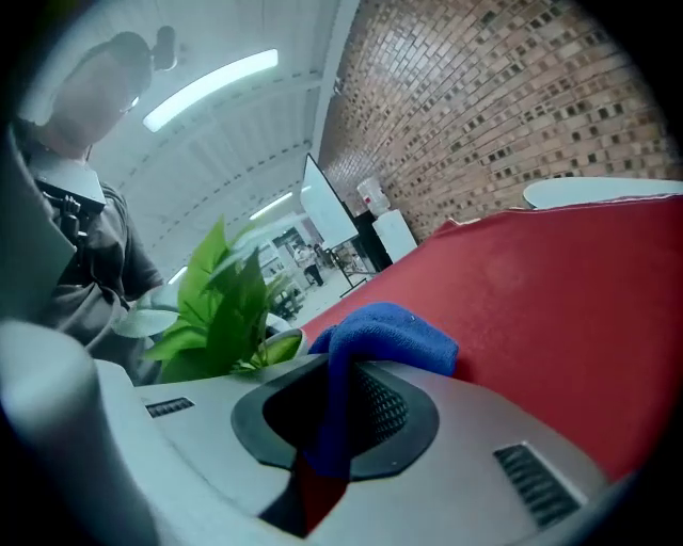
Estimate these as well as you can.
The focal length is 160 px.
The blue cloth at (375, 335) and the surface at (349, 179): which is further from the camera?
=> The surface at (349, 179)
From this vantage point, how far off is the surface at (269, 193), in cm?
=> About 542.8 centimetres
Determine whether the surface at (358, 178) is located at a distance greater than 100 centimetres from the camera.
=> Yes
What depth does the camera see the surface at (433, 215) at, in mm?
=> About 1972 millimetres
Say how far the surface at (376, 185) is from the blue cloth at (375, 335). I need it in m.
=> About 2.778 metres
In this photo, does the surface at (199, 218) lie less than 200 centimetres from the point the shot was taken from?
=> No
